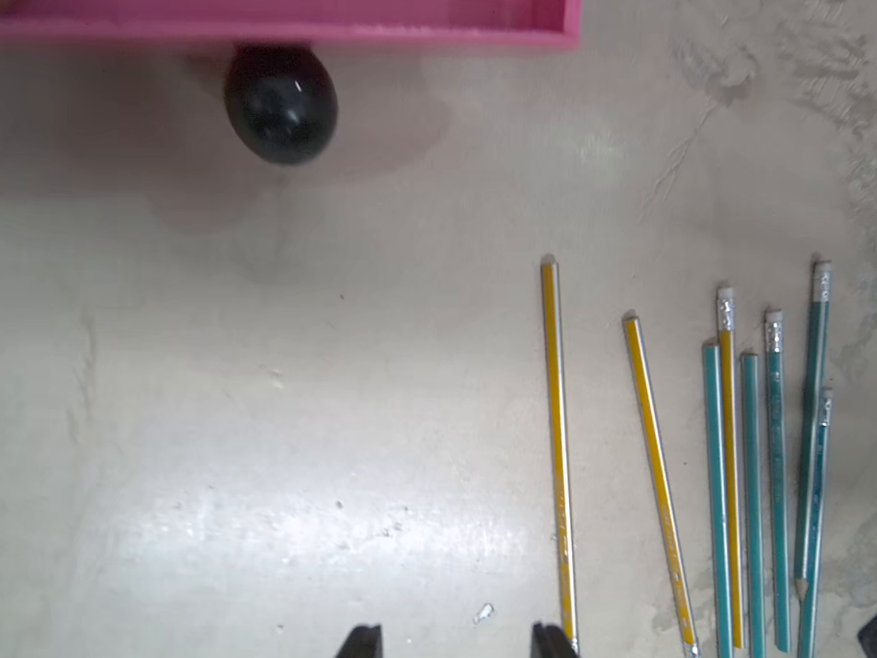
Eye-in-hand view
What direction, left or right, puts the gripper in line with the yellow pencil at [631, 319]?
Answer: right
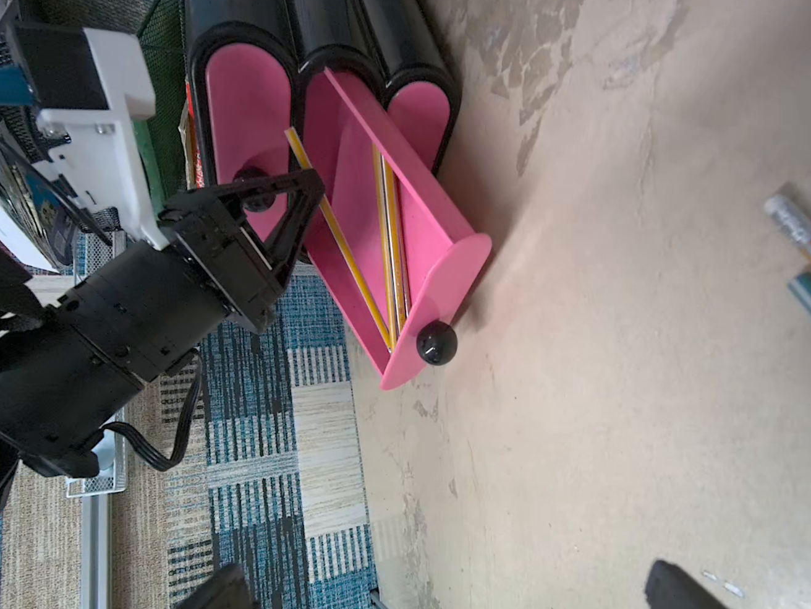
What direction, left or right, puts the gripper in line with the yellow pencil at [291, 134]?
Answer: left
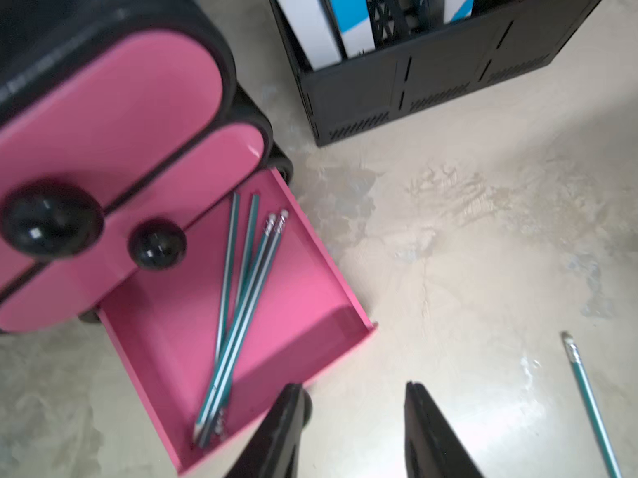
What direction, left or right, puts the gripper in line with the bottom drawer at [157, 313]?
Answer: left
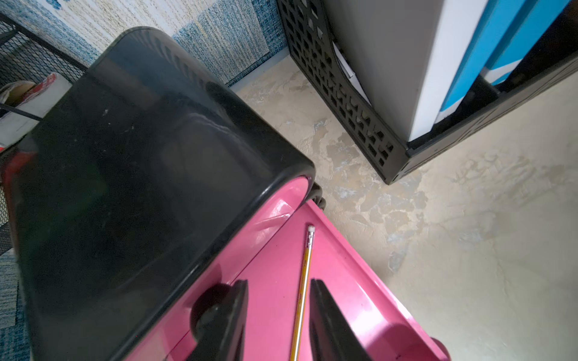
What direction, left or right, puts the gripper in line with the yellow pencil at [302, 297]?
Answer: right
